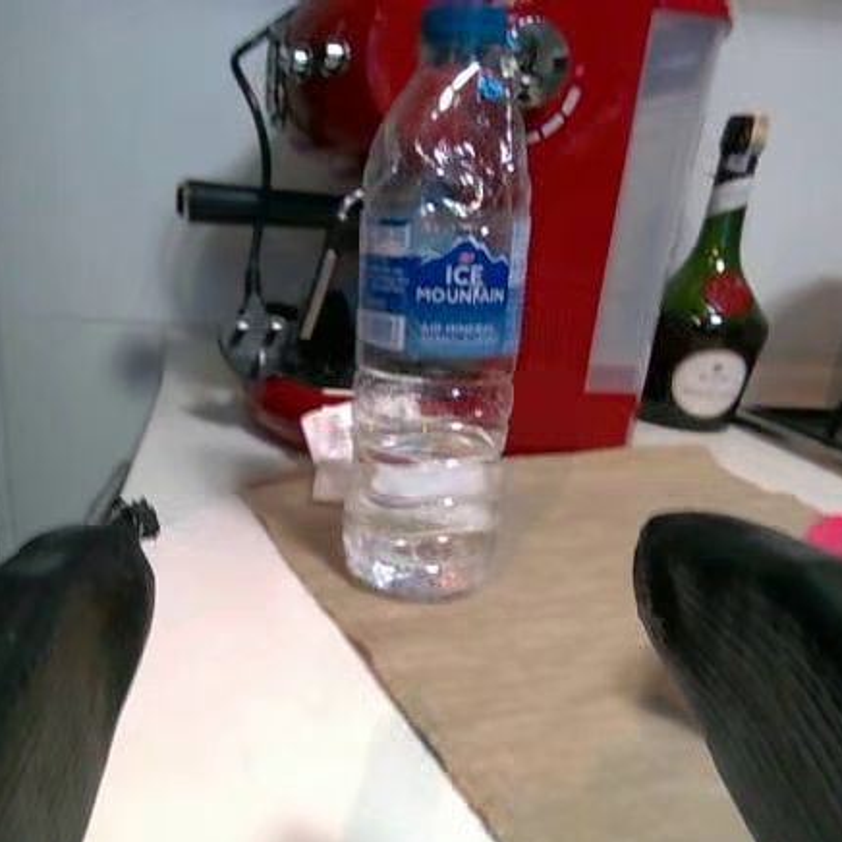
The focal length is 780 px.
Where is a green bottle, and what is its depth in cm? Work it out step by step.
Location: (709, 290)
Opposite edges: (690, 428), (757, 115)
Span in the image = √((757 − 690)² + (428 − 115)²) = 320 px
Physical span ≈ 24.1 cm
Distance = focal length × physical span ÷ span in the image = 780 × 24.1 ÷ 320 = 58.7 cm
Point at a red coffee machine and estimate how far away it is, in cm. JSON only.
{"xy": [618, 215], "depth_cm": 45.8}
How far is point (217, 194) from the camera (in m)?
0.512
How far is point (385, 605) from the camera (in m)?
0.308
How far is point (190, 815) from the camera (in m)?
0.197
